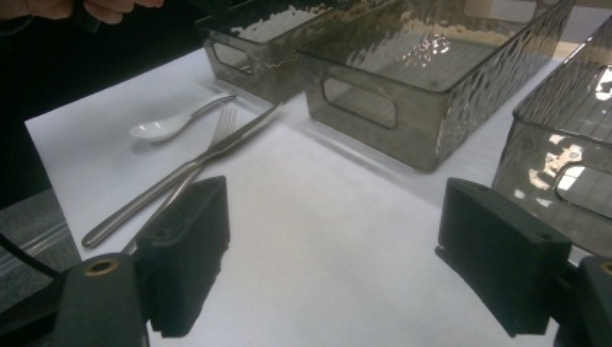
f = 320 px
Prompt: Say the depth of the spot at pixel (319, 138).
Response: 319 millimeters

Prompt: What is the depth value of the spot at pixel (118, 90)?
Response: 470 millimeters

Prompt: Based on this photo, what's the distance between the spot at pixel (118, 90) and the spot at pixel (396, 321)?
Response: 489 millimeters

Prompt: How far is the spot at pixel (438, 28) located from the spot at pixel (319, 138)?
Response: 268 millimeters

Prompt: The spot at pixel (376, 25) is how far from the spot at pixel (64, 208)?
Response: 376 millimeters

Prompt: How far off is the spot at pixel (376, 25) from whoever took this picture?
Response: 360 millimeters

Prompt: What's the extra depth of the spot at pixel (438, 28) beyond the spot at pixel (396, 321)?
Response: 256 millimeters

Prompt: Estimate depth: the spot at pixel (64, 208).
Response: 297 millimeters

